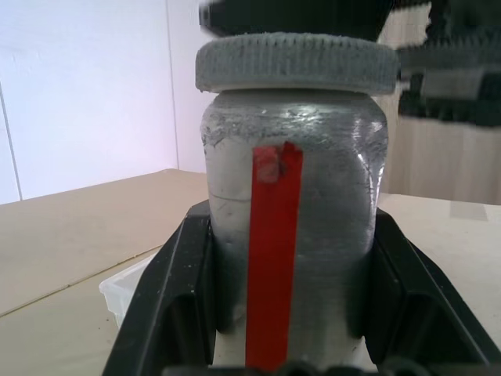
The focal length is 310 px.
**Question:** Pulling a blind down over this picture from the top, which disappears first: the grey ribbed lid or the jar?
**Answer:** the grey ribbed lid

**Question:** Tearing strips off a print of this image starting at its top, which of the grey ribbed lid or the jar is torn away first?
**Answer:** the grey ribbed lid

